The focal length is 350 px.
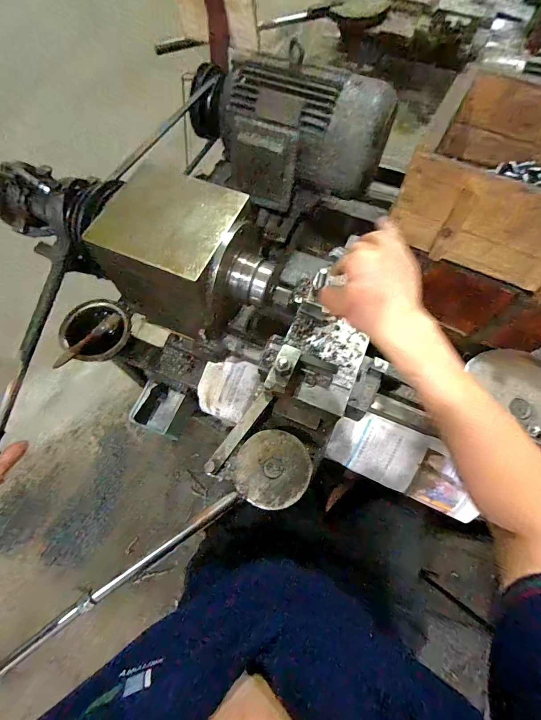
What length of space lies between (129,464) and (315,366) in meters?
1.178

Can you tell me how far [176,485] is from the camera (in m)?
1.265

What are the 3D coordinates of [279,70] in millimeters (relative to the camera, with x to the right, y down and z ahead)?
(15, -503, 598)

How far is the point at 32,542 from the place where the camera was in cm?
121.3

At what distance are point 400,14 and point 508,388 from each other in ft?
3.801

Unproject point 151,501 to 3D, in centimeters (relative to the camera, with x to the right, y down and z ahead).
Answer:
(-44.3, 52.8, 128.3)

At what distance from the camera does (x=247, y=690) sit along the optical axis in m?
0.214

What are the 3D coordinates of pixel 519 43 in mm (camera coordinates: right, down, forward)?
(667, -850, 926)

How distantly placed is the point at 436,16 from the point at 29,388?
1.729 m

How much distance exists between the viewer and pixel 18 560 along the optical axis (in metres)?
1.168

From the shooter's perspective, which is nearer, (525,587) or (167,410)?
(525,587)

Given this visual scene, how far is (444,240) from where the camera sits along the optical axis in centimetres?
53.9

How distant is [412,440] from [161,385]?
49.6 centimetres

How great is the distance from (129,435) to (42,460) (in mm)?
345

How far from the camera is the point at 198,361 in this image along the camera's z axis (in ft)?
2.392

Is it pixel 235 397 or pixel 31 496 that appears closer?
pixel 235 397

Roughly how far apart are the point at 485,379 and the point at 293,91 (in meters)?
0.575

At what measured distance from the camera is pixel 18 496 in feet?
4.201

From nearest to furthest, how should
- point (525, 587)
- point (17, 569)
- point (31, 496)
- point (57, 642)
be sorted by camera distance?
1. point (525, 587)
2. point (57, 642)
3. point (17, 569)
4. point (31, 496)

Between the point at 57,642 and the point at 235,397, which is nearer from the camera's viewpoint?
the point at 57,642

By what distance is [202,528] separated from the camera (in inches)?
17.51

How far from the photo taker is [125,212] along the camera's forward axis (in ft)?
1.579

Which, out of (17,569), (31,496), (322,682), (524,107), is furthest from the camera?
(31,496)
